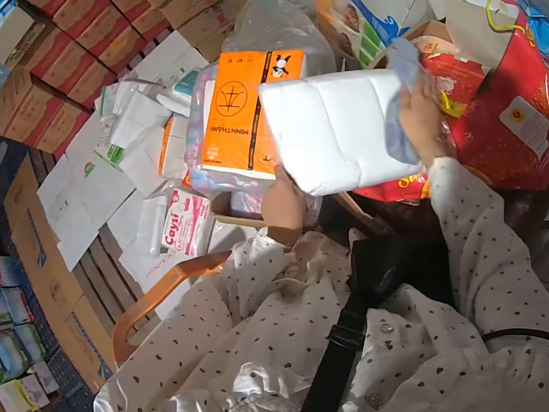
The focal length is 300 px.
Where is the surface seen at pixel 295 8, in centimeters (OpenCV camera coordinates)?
(4.6, -62.4, 81.5)

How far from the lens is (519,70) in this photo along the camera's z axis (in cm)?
39.4

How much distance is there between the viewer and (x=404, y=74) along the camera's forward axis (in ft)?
1.50

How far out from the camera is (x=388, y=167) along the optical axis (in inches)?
18.73

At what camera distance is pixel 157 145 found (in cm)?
136.6

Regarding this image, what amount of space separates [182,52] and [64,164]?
1.18 m

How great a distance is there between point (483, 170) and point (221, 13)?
140.3 cm

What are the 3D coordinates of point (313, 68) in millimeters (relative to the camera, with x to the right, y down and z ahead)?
(84, -320, 653)

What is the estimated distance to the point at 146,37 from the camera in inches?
66.82

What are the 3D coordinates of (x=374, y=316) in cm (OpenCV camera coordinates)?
(9.1, 10.6, 26.2)

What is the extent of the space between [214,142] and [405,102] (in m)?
0.43

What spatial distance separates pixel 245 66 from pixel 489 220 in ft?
1.94

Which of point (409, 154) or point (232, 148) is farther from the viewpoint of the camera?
point (232, 148)

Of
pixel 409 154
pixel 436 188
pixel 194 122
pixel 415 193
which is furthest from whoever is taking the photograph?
pixel 194 122

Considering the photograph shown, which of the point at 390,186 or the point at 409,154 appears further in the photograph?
the point at 390,186

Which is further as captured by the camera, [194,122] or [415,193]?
[194,122]

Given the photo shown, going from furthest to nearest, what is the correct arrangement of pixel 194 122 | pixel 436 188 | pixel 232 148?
pixel 194 122 > pixel 232 148 > pixel 436 188

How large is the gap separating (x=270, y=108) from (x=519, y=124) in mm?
479

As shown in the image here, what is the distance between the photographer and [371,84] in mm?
473

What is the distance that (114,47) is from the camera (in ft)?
5.09

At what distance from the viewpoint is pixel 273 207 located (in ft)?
1.49

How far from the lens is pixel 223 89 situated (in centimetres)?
66.3

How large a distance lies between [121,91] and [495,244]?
176.1cm
